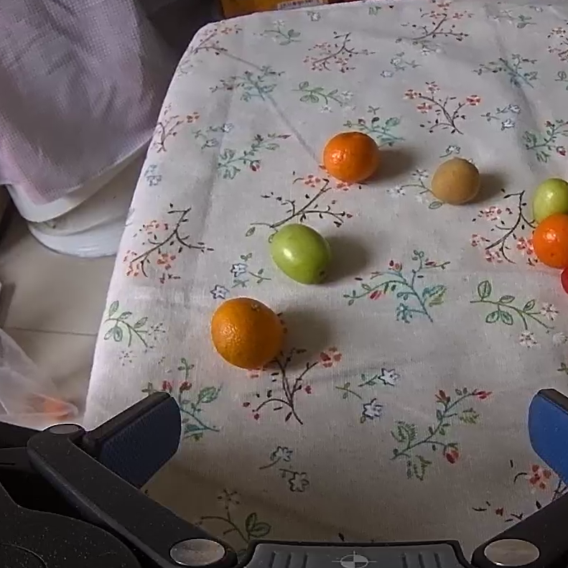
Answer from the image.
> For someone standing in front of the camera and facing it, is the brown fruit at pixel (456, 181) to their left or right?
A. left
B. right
A
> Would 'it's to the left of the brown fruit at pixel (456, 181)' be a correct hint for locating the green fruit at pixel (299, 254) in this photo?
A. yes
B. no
A
